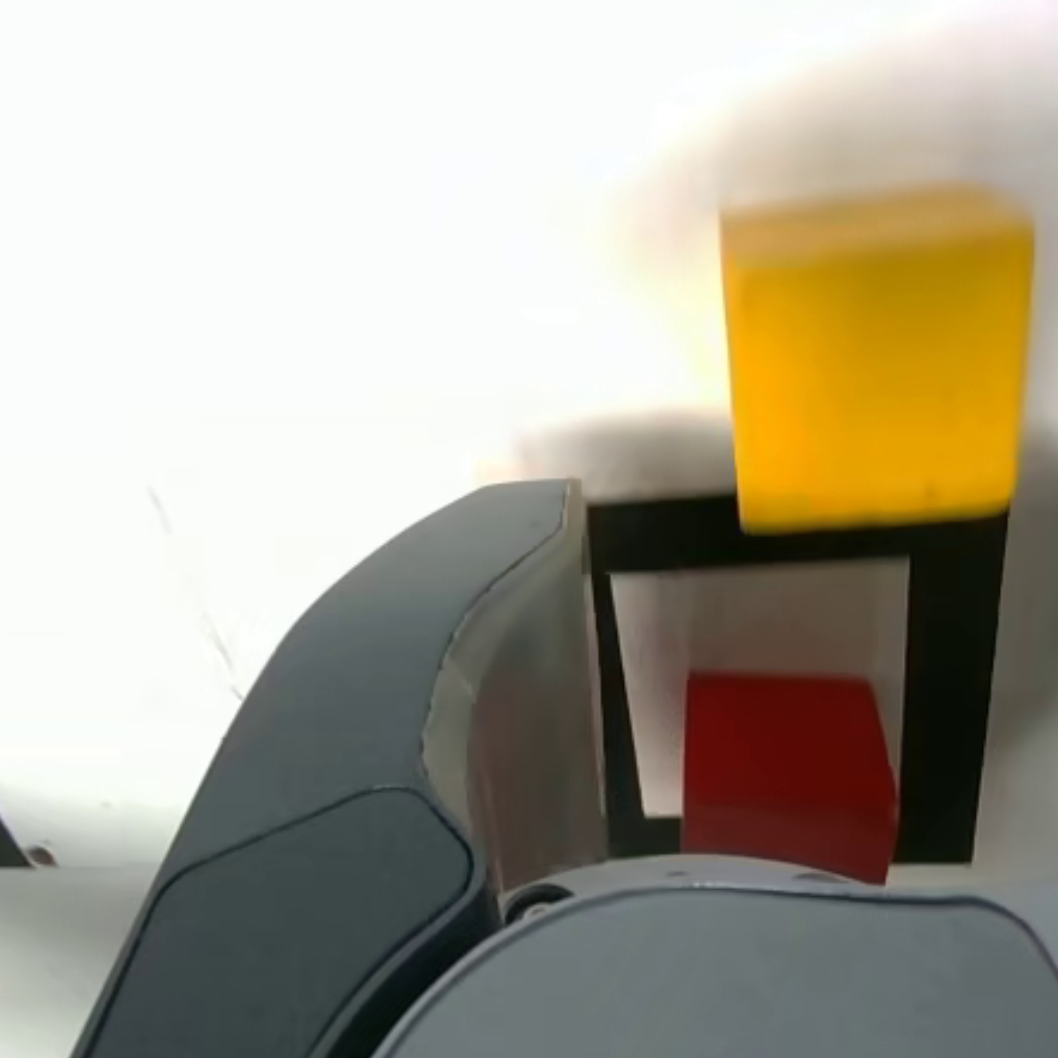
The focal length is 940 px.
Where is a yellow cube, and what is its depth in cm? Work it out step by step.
Pixel: (877, 312)
Endpoints: (731, 368), (1025, 348)
Size in pixels = sqrt((1025 - 731)**2 + (368 - 348)**2) = 295 px
Real size ~ 3.9 cm
Distance = focal length * real size / size in pixels = 940 * 3.9 / 295 = 12.4 cm
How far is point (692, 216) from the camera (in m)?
0.160
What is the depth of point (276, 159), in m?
0.164
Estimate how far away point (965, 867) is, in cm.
23.0
